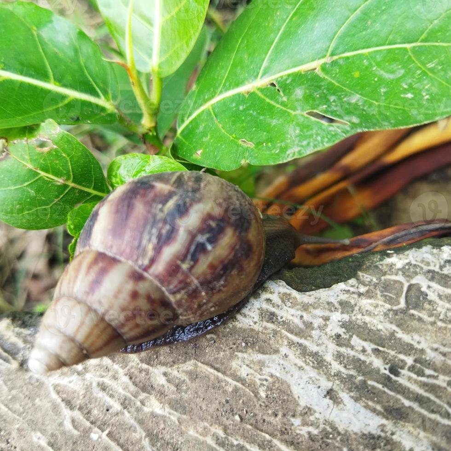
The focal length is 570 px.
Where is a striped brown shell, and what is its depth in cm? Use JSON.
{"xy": [152, 265], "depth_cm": 13.9}
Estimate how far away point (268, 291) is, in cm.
15.6
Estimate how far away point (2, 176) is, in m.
0.153
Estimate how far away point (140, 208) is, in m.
0.140
